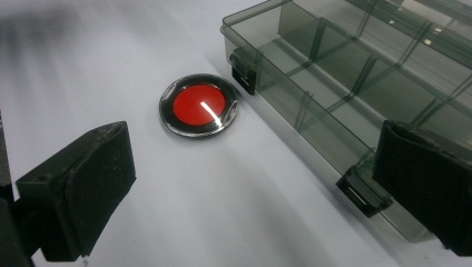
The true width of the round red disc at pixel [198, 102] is 0.040m.
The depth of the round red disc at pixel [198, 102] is 0.187m.
